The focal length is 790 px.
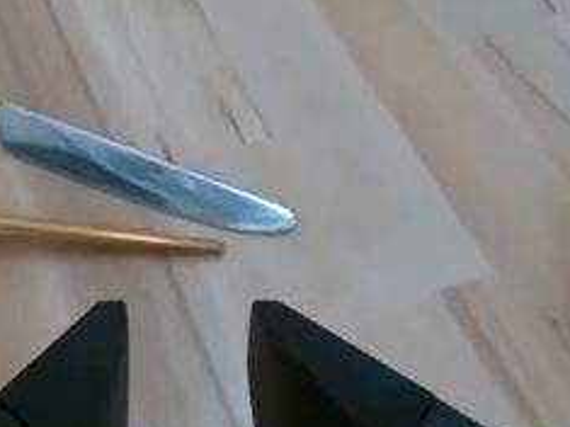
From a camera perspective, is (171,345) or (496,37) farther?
(496,37)

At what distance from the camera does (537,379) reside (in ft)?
0.832

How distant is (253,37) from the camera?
302 millimetres

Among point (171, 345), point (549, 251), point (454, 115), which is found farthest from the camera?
point (454, 115)

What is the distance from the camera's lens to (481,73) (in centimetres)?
31.1

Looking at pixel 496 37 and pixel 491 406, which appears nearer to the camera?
pixel 491 406

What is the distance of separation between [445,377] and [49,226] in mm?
129

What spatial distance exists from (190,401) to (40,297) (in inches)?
2.21

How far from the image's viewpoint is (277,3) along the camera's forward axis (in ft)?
1.026

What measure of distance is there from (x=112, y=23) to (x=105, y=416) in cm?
24.3

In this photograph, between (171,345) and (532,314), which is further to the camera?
(532,314)

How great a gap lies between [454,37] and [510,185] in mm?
66

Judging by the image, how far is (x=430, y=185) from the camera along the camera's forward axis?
0.282 metres

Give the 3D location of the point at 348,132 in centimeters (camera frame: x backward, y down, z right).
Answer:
(-28.7, -2.9, 2.1)

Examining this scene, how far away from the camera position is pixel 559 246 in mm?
279

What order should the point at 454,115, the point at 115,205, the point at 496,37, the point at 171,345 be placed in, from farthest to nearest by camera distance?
the point at 496,37, the point at 454,115, the point at 115,205, the point at 171,345

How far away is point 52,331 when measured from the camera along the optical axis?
0.760ft

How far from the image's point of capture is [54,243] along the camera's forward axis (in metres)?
0.246

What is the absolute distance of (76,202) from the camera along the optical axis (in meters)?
0.254

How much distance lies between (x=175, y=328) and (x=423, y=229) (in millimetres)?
89

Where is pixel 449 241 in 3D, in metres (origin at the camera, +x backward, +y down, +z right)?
(-0.272, 0.009, 0.051)

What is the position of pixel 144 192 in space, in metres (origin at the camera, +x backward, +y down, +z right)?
(-0.260, -0.007, -0.047)

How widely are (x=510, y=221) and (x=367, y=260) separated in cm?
5.2
